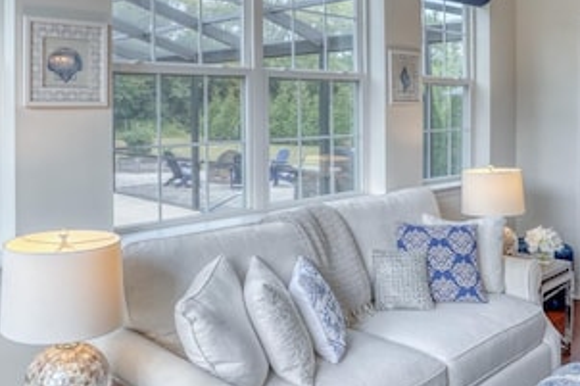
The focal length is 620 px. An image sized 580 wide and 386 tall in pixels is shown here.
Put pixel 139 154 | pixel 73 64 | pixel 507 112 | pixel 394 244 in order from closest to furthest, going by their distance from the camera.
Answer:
pixel 73 64 → pixel 139 154 → pixel 394 244 → pixel 507 112

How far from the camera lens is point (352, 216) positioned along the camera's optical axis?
3113mm

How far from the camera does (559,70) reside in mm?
4566

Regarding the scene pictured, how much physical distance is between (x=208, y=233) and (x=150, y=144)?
1.63 ft

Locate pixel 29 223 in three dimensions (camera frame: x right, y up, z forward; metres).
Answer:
(-0.93, -0.11, 2.21)

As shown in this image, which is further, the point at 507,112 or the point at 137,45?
the point at 507,112

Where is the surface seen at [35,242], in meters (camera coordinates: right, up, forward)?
(-0.80, -0.15, 1.93)

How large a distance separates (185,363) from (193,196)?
41.5 inches

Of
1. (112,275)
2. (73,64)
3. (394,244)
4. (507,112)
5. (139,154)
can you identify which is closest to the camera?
(112,275)

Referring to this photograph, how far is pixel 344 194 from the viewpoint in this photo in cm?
361

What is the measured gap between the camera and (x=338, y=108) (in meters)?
3.53

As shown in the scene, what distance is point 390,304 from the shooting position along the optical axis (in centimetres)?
291

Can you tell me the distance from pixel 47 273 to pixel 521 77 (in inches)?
160

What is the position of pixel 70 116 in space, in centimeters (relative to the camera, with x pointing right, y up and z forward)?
(-82, 29, 226)

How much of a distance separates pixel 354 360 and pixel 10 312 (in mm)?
1195

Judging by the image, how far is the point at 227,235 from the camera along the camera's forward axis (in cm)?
253

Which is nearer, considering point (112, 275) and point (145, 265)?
point (112, 275)

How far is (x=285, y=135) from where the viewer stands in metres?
3.23

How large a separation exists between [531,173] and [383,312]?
2508 mm

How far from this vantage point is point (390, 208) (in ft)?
10.8

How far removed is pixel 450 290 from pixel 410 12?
170 cm

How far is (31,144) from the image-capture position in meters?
2.17

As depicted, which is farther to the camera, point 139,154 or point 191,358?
point 139,154
